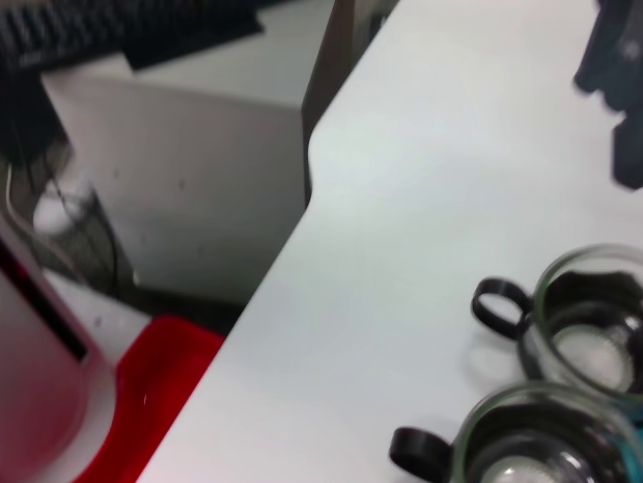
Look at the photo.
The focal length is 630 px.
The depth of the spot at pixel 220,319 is 1200 mm.
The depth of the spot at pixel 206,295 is 1150 mm.
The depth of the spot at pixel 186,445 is 283 mm.
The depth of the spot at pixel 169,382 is 877 mm.
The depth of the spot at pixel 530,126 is 388 mm.
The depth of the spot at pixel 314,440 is 282 mm.
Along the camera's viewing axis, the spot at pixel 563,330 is 307 mm out.
